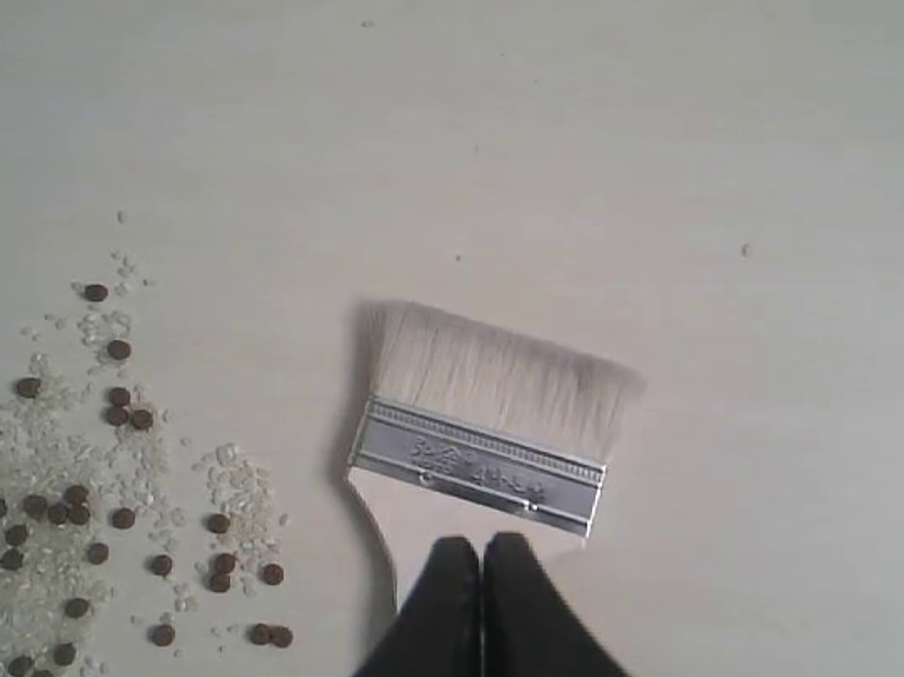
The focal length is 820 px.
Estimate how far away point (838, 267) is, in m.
0.331
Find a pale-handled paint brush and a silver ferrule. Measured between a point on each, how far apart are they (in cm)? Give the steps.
Pale-handled paint brush: at (487, 434), depth ≈ 31.0 cm
Silver ferrule: at (406, 442), depth ≈ 31.0 cm
Difference in the image plane ≈ 3.1 cm
Depth difference = 31.0 − 31.0 = 0.0 cm
Distance = √(difference in the image plane² + depth difference²) = √(3.1² + 0.0²) = 3.1 cm
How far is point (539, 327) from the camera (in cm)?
32.6
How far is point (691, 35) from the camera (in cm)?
34.2
